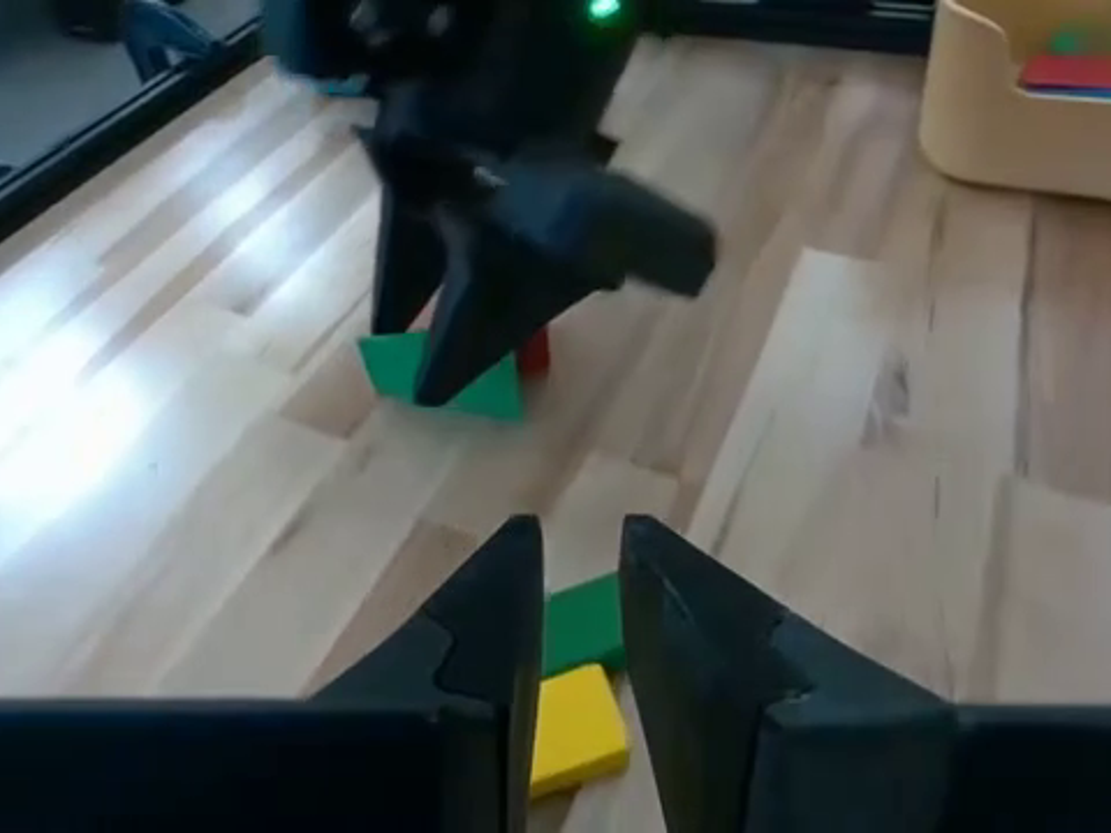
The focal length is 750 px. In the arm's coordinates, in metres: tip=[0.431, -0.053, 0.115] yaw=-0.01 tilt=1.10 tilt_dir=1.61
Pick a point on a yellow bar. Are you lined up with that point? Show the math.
Yellow bar: pixel (572, 723)
Where the gripper would land if lowered straight down: (605, 807)
Error right in the picture ≈ -0.007 m
Error up in the picture ≈ 0.017 m
Picture right, in the arm's axes = (cos(yaw), sin(yaw)) = (cos(-0.01), sin(-0.01)) = (1.000, -0.010)
Picture up, in the arm's axes = (-sin(yaw), cos(yaw)) = (0.010, 1.000)
Move = error right × picture right + error up × picture up = -0.007 × (1.000, -0.010) + 0.017 × (0.010, 1.000) = (-0.007, 0.017) m
New position = tip + move = (0.431, -0.053) + (-0.007, 0.017) = (0.424, -0.036) m
Distance to move = √((-0.007)² + 0.017²) = 0.018 m
Lined up (within 0.02 m)? 0.018 < 0.02, so yes
